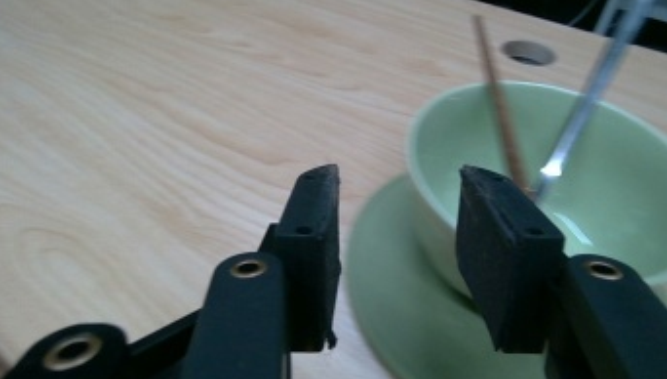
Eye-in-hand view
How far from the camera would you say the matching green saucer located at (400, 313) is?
About 19.0 cm

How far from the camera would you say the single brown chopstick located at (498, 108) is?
About 20.9 cm

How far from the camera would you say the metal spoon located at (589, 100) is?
About 19.7 cm

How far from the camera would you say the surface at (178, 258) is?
About 22.0 cm

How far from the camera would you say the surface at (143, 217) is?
About 24.0 cm

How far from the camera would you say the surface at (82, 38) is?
About 39.1 cm

